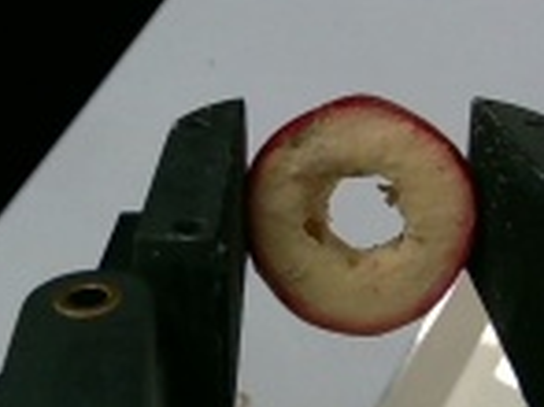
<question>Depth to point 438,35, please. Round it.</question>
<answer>34 cm</answer>
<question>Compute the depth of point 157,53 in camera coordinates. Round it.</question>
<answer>50 cm</answer>
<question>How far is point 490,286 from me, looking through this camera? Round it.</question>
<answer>9 cm</answer>
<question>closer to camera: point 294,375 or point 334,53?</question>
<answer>Point 294,375</answer>
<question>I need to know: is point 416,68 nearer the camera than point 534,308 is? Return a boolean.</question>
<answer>False</answer>
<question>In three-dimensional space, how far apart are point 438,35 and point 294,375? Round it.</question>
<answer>15 cm</answer>
